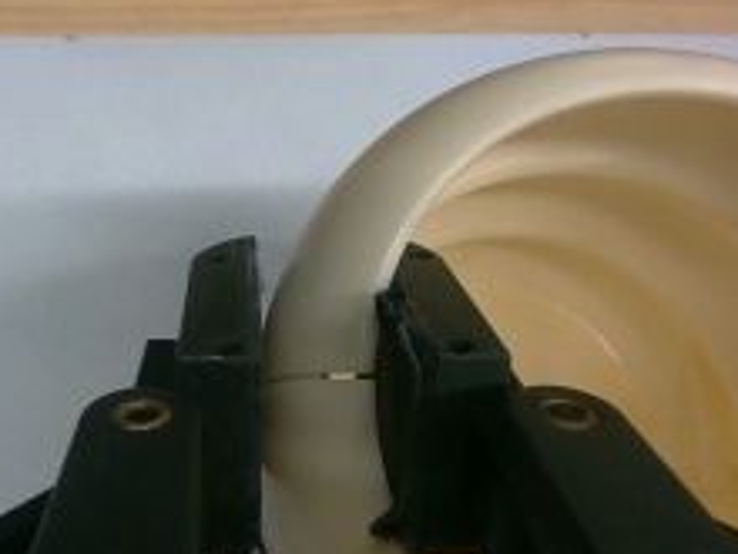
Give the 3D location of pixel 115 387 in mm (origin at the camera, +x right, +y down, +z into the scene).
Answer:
(-64, 28, 178)

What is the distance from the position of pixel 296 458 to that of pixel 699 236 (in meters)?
0.08

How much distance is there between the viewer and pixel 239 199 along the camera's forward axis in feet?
0.71

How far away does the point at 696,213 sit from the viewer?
0.401ft

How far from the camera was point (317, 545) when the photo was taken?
0.07m

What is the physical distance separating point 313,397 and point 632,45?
0.28 m

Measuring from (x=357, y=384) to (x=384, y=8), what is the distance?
258mm

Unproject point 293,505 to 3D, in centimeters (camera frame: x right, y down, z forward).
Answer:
(-0.8, 2.4, 7.7)

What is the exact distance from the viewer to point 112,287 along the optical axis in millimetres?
190

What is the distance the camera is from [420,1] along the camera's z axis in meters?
0.32

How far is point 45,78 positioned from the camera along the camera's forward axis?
211mm

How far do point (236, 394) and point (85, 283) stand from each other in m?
0.13

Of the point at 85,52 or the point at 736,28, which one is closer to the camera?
the point at 85,52

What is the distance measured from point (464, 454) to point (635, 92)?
5.7 centimetres

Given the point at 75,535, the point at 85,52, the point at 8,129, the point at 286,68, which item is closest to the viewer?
the point at 75,535

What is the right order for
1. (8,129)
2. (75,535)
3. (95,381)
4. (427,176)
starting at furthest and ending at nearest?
1. (8,129)
2. (95,381)
3. (427,176)
4. (75,535)

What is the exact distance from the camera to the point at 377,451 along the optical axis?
7.8 centimetres

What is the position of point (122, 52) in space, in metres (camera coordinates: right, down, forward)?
(-0.080, -0.073, 0.226)

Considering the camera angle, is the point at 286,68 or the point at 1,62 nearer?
the point at 1,62

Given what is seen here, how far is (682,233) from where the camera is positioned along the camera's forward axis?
128 millimetres

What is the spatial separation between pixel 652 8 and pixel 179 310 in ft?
0.94

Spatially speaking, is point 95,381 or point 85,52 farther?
point 85,52

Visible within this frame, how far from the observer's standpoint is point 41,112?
0.21 meters
